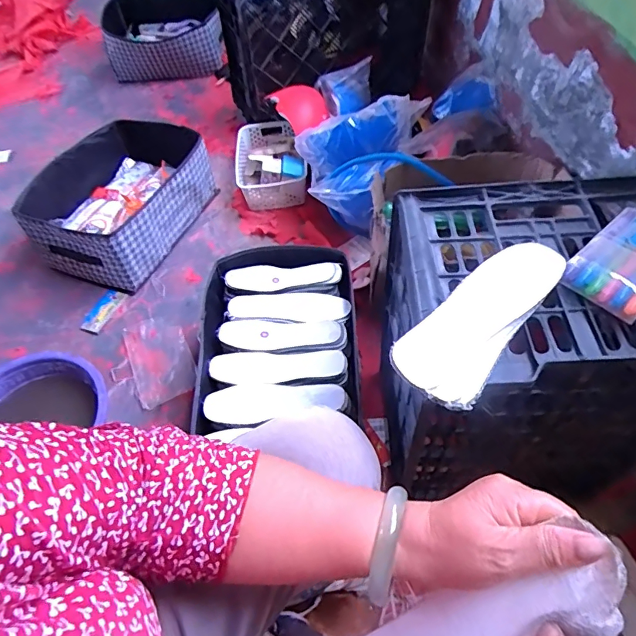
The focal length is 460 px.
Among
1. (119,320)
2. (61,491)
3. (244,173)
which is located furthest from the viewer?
(244,173)

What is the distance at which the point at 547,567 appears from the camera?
267 millimetres

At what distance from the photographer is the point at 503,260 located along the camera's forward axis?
49.3cm

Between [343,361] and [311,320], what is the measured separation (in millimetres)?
109

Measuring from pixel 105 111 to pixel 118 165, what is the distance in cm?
66.8

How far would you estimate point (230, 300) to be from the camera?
92.8 cm

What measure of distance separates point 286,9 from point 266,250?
787 mm

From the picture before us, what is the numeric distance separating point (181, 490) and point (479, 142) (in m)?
1.085

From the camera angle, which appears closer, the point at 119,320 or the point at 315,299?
the point at 315,299

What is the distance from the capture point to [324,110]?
1308mm

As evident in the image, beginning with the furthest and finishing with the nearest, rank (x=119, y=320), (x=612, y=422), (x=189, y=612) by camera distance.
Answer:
(x=119, y=320)
(x=612, y=422)
(x=189, y=612)

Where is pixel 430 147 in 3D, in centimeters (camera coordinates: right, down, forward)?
(26.1, -39.3, 106.1)

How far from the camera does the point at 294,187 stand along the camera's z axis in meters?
1.222

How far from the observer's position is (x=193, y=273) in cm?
120.6

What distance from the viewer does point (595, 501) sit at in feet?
2.619

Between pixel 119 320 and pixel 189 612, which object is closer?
pixel 189 612

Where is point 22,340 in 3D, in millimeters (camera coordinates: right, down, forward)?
(-702, 52, 1093)

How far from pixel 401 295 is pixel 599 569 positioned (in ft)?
1.427

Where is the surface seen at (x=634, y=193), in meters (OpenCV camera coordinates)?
(0.380, -0.149, 0.552)

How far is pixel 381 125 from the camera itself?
38.89 inches

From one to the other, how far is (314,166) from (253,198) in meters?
0.217

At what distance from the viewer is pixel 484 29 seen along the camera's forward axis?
3.863ft

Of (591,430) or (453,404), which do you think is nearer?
(453,404)
